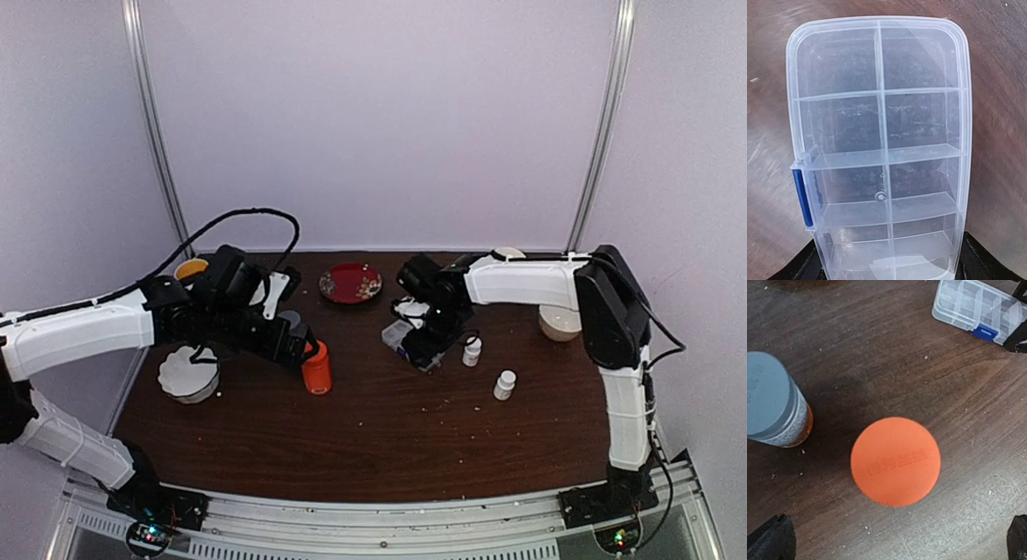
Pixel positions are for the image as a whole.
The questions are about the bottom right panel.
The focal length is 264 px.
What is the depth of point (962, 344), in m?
0.297
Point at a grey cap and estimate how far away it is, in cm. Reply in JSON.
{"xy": [752, 393], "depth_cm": 13.8}
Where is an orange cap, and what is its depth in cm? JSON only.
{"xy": [895, 460], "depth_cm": 14.5}
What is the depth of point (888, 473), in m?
0.142
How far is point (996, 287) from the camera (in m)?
0.335
